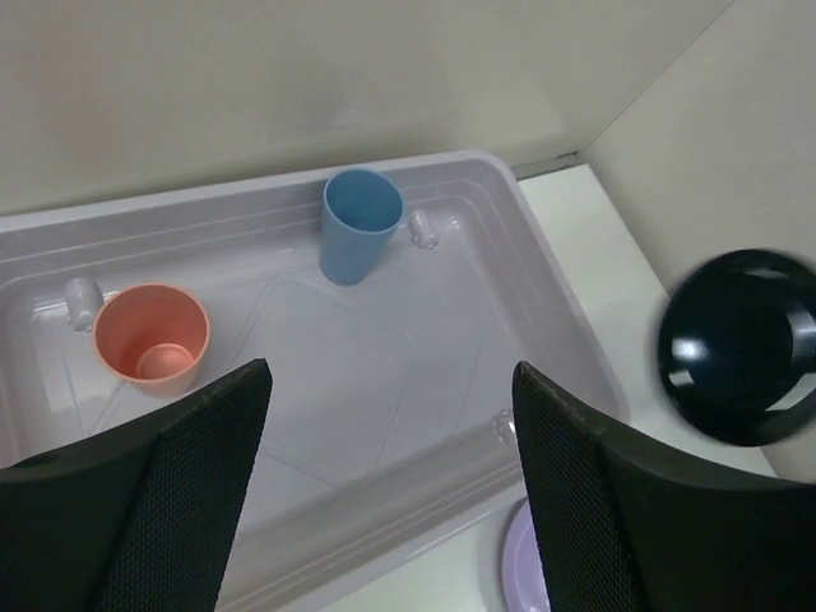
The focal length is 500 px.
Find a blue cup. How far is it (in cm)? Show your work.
Position in the image: (364, 204)
Endpoints: (359, 280), (365, 170)
Span in pixels = sqrt((365 - 359)**2 + (280 - 170)**2) = 110 px
True span ~ 13.2 cm
Distance = focal length * true span / span in pixels = 500 * 13.2 / 110 = 60.0 cm
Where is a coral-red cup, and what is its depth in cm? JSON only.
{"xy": [151, 328], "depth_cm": 48.0}
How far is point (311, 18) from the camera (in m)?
0.383
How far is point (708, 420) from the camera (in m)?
0.378
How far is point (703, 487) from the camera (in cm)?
5.4
